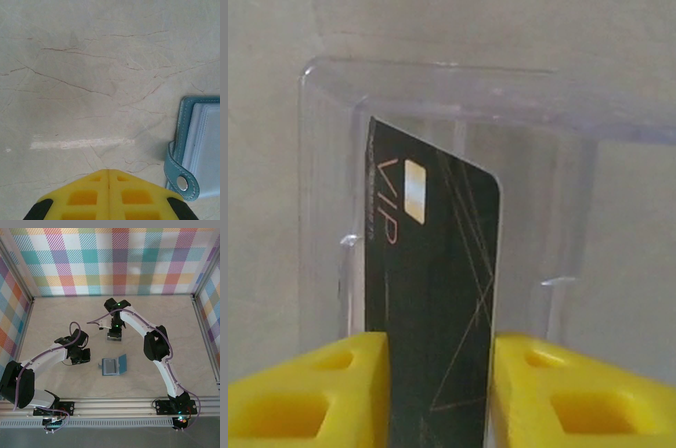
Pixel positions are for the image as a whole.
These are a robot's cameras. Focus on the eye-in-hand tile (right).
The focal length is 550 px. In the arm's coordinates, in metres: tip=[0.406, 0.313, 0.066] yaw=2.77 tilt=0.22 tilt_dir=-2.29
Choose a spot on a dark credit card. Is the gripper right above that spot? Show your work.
Dark credit card: at (429, 266)
Spot straight below the gripper: (439, 361)
Error right in the picture: about -0.001 m
Error up in the picture: about 0.016 m
Picture right, in the arm's axes = (cos(yaw), sin(yaw)) = (cos(2.77), sin(2.77)) = (-0.932, 0.363)
Picture up, in the arm's axes = (-sin(yaw), cos(yaw)) = (-0.363, -0.932)
Move = error right * picture right + error up * picture up = -0.001 * (-0.932, 0.363) + 0.016 * (-0.363, -0.932) = (-0.005, -0.015) m
New position = tip + move = (0.406, 0.313) + (-0.005, -0.015) = (0.401, 0.298) m
Length of the move = sqrt((-0.005)^2 + (-0.015)^2) = 0.016 m
Lined up (within 0.02 m)? 0.016 < 0.02, so yes
